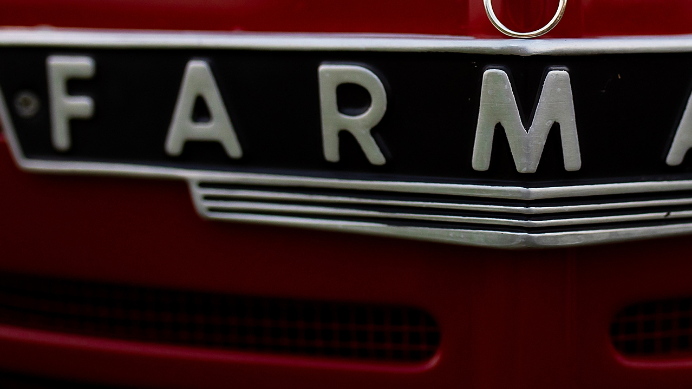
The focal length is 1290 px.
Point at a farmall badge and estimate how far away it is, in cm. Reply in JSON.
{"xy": [544, 110], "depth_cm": 31.0}
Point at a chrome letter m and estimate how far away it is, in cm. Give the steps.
Pixel: (516, 129)
Endpoints: (476, 124), (573, 120)
Size in pixels = sqrt((573 - 476)^2 + (124 - 120)^2) = 97 px
Actual size: about 2.3 cm
Depth = focal length * actual size / size in pixels = 1290 * 2.3 / 97 = 30.6 cm
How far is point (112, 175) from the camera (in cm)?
33.1
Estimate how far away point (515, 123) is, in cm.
31.0
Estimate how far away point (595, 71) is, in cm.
31.3
